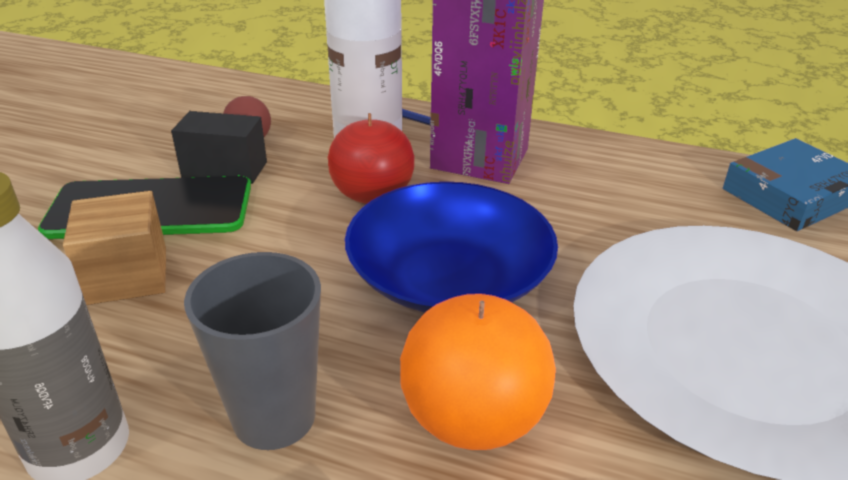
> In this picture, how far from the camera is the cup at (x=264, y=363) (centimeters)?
34.2
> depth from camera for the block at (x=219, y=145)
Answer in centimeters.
59.0
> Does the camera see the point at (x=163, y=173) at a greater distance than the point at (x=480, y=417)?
Yes
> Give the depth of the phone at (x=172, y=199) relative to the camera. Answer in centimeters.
57.2
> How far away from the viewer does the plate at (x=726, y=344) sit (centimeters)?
45.4
